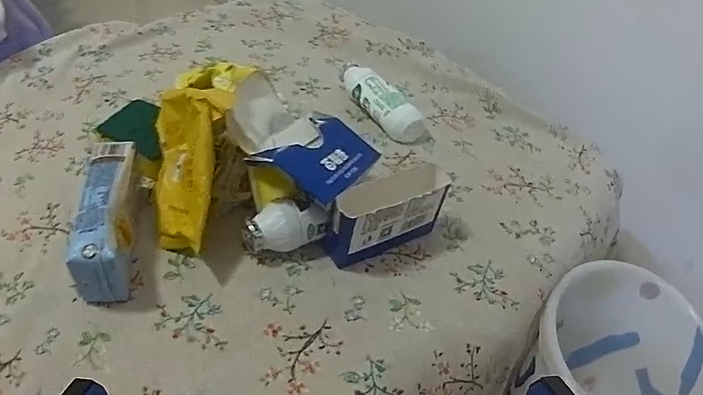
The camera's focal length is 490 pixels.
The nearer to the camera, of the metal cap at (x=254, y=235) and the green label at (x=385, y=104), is the metal cap.
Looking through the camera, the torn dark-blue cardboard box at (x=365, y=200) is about 0.327 m away.
